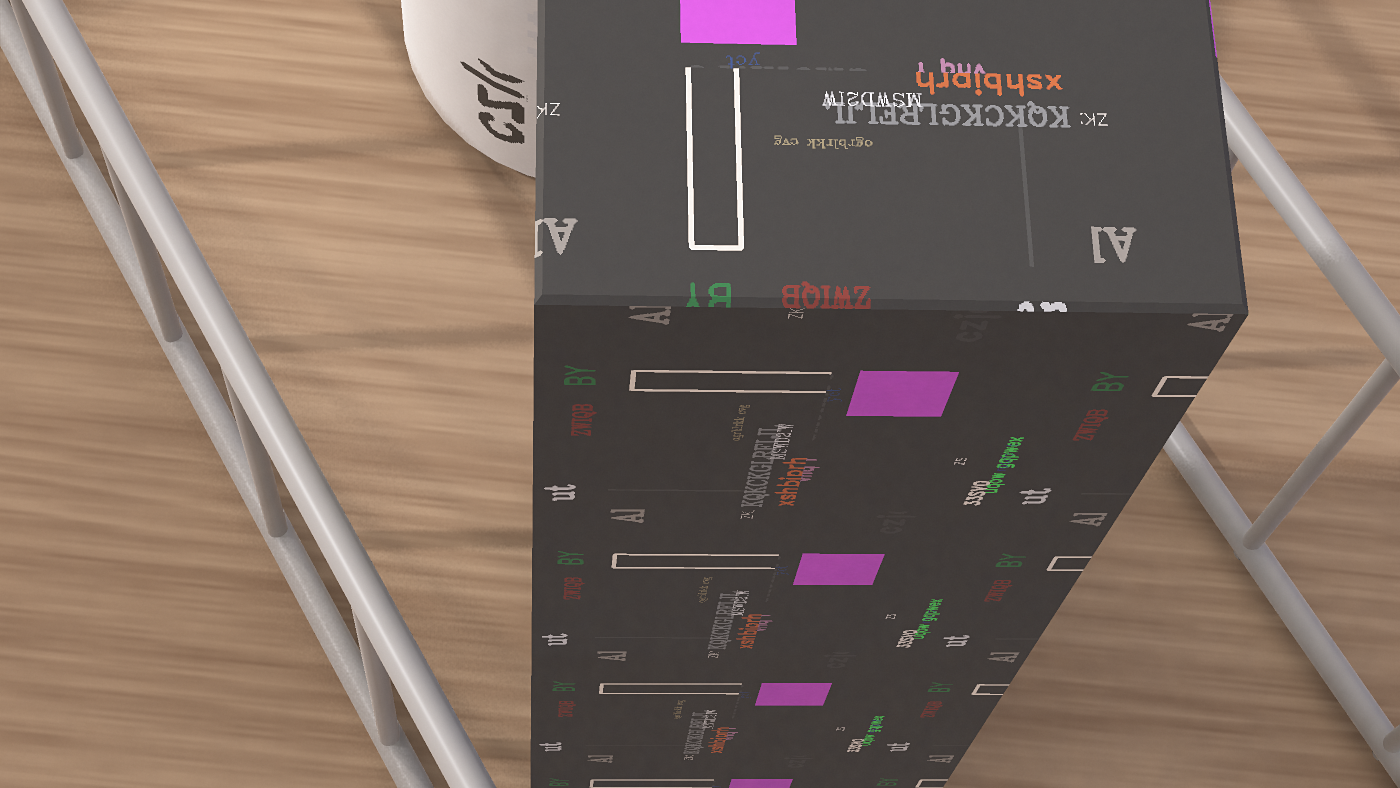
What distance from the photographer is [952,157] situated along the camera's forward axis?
24.9 centimetres

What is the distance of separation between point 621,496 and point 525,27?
0.532 ft

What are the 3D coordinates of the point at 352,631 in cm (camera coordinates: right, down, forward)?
(-6.5, 4.5, 44.4)

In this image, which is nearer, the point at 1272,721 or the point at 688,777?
the point at 688,777

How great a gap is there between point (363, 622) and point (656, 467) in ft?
0.273

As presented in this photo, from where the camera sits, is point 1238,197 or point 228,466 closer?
point 228,466

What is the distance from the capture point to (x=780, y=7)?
0.837ft

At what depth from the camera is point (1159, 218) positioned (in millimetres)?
248

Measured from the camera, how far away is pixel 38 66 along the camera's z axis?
1.447 feet

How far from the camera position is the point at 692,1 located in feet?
0.835

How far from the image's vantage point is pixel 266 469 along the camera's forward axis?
414mm

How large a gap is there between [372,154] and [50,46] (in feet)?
0.362

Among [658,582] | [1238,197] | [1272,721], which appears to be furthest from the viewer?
[1238,197]

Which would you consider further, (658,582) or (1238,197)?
(1238,197)

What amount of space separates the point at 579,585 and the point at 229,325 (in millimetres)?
80

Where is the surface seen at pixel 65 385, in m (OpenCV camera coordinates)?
(-0.124, -0.002, 0.460)

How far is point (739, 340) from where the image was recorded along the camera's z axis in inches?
9.78

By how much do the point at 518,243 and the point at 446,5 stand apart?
58mm

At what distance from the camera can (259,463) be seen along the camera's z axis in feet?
1.346

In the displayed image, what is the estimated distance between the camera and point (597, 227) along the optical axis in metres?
0.243

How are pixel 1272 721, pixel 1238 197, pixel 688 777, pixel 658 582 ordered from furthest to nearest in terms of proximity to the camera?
pixel 1238 197 > pixel 1272 721 > pixel 688 777 > pixel 658 582

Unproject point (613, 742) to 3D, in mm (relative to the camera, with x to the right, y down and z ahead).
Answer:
(-14, 58, 392)
